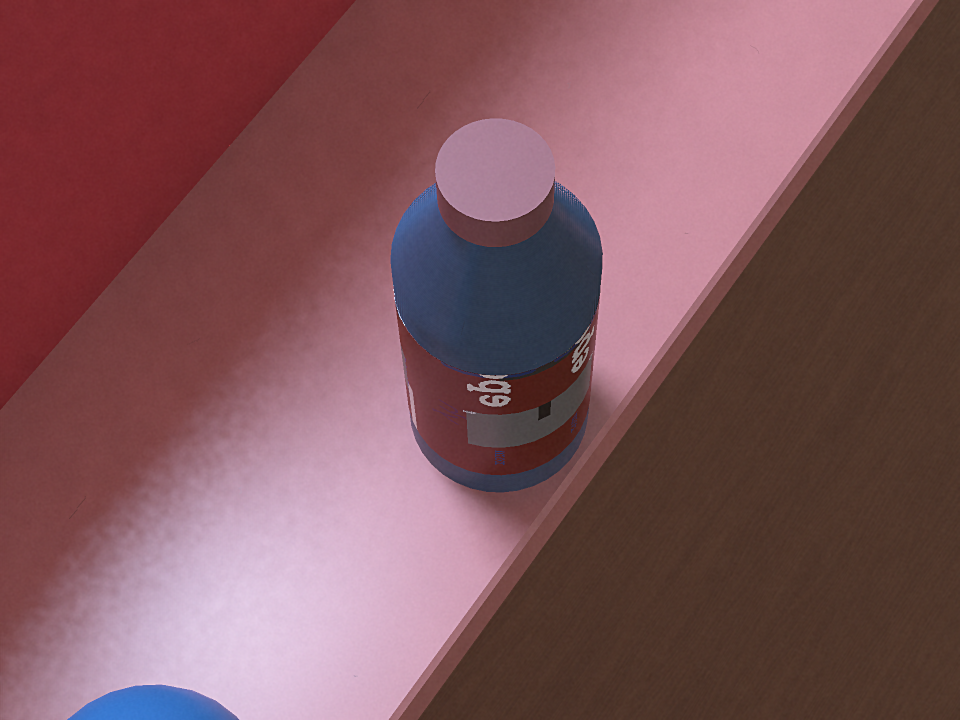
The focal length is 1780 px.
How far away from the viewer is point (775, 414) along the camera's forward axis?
1452mm

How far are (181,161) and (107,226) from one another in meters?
0.037

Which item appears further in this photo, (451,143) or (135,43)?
(135,43)

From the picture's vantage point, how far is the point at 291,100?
0.630 meters

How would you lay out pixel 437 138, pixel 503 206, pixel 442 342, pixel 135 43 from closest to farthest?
pixel 503 206 < pixel 442 342 < pixel 135 43 < pixel 437 138

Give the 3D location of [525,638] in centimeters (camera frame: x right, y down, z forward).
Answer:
(3.5, 21.5, 137.5)

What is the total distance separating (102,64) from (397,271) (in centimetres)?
11.7

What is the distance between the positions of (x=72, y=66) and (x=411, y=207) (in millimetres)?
109

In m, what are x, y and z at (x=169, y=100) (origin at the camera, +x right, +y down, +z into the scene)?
(-0.099, -0.083, 0.569)

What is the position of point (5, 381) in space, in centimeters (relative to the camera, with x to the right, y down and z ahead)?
(-15.3, 0.7, 57.3)

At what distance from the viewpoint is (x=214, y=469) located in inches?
22.45

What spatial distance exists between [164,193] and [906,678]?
0.921 metres

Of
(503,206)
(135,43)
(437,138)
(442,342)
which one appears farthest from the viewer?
(437,138)

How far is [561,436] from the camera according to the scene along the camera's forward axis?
0.542 metres

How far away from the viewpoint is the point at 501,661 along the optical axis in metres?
1.367

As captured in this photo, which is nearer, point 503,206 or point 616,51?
point 503,206

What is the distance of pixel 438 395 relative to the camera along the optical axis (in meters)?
0.511

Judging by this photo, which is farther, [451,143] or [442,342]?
[442,342]

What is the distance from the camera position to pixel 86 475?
57.0 centimetres

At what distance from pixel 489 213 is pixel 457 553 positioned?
0.501ft

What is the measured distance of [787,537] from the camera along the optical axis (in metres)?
1.407

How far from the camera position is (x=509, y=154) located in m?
0.446

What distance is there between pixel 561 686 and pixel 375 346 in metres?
0.816
